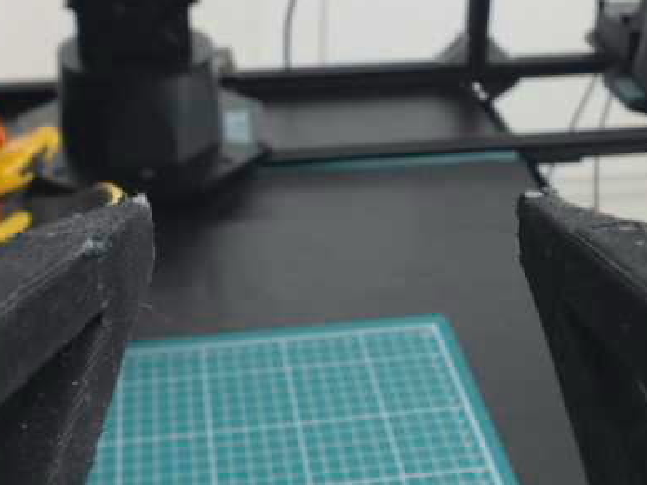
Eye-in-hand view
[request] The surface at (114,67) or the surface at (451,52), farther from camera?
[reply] The surface at (451,52), it's more distant.
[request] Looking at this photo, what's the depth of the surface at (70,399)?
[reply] Around 13.7 centimeters.
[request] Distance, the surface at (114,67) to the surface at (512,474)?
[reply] roughly 42.2 centimeters
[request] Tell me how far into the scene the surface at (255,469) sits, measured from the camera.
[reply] I'd estimate 59.0 centimeters.
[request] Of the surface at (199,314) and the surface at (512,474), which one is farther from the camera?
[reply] I think the surface at (199,314).
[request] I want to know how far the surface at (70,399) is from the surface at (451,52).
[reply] ~92.2 centimeters
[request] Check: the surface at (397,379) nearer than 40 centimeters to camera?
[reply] no
